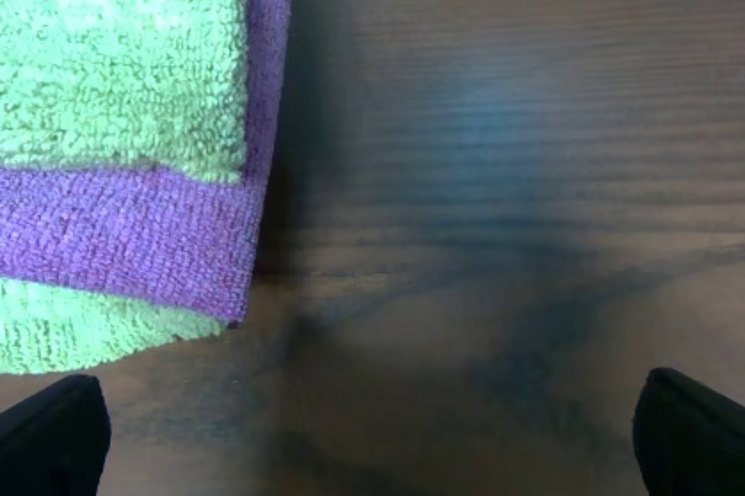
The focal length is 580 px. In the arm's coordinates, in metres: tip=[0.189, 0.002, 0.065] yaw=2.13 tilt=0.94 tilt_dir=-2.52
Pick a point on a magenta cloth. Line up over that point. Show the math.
Magenta cloth: at (128, 232)
Spot straight below the gripper: (377, 440)
Offset right in the picture ≈ -0.053 m
Offset up in the picture ≈ 0.038 m
Picture right, in the arm's axes = (cos(yaw), sin(yaw)) = (cos(2.13), sin(2.13)) = (-0.531, 0.848)
Picture up, in the arm's axes = (-sin(yaw), cos(yaw)) = (-0.848, -0.531)
Move = offset right · picture right + offset up · picture up = -0.053 · (-0.531, 0.848) + 0.038 · (-0.848, -0.531) = (-0.004, -0.065) m
New position = tip + move = (0.189, 0.002) + (-0.004, -0.065) = (0.185, -0.063) m
Distance to move = √((-0.004)² + (-0.065)²) = 0.065 m
Already lined up (within 0.02 m)? 0.065 ≥ 0.02, so no
